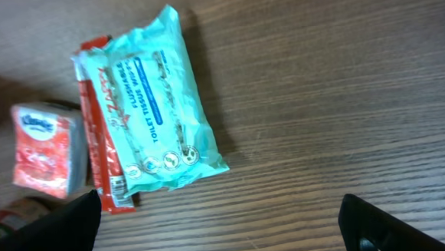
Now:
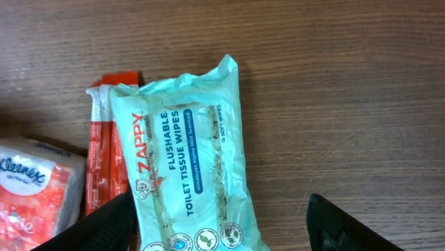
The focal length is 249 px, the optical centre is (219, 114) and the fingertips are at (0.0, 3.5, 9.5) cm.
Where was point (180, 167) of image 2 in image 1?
[141, 105]
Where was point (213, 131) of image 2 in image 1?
[160, 72]
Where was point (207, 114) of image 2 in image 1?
[152, 59]
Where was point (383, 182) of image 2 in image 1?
[337, 101]
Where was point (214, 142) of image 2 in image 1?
[162, 81]
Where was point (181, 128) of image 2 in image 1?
[135, 74]
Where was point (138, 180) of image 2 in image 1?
[109, 118]
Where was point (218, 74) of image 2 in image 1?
[161, 23]
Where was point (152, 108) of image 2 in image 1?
[111, 61]
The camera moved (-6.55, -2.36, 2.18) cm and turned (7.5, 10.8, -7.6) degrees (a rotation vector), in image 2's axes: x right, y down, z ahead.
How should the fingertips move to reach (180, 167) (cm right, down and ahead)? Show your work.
Same point in image 1: (141, 105)
Lens distortion: small
With the camera's turn undone = (141, 105) rotated by (-7.5, -10.8, 7.6) degrees = (85, 124)
Disparity in x = 85 - 180 = -95 px
Pixels from centre = 85 - 219 = -134 px
Depth = (focal length · move right - pixels from centre · move ahead) / disparity = (249 · (-6.55) - (-134) · 2.18) / (-95) = (-1630.95 - (-292.12)) / (-95) = -1338.83 / (-95) = 14.1 cm
Right of the camera = (x - centre x) · depth / focal length = (180 - 219) · 14.1 / 249 = -2.2 cm
Down from the camera = (y - centre y) · depth / focal length = (167 - 114) · 14.1 / 249 = 3.0 cm
From the fingertips = (right, down, depth) - fingertips = (-2.2, 3.0, 14.1) - (0.0, 3.5, 9.5) = (-2.2, -0.5, 4.6) cm
Would the fingertips close on that exact spot? no
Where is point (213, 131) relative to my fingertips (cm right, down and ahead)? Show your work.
Same point in image 1: (160, 72)
Lens distortion: small
With the camera's turn undone = (160, 72) rotated by (-7.5, -10.8, 7.6) degrees = (113, 92)
Disparity in x = 113 - 213 = -100 px
Pixels from centre = 113 - 219 = -106 px
Depth = (focal length · move right - pixels from centre · move ahead) / disparity = (249 · (-6.55) - (-106) · 2.18) / (-100) = (-1630.95 - (-231.08)) / (-100) = -1399.87 / (-100) = 14.0 cm
Right of the camera = (x - centre x) · depth / focal length = (213 - 219) · 14.0 / 249 = -0.3 cm
Down from the camera = (y - centre y) · depth / focal length = (131 - 114) · 14.0 / 249 = 1.0 cm
From the fingertips = (right, down, depth) - fingertips = (-0.3, 1.0, 14.0) - (0.0, 3.5, 9.5) = (-0.3, -2.5, 4.5) cm
Would the fingertips close on that exact spot? no
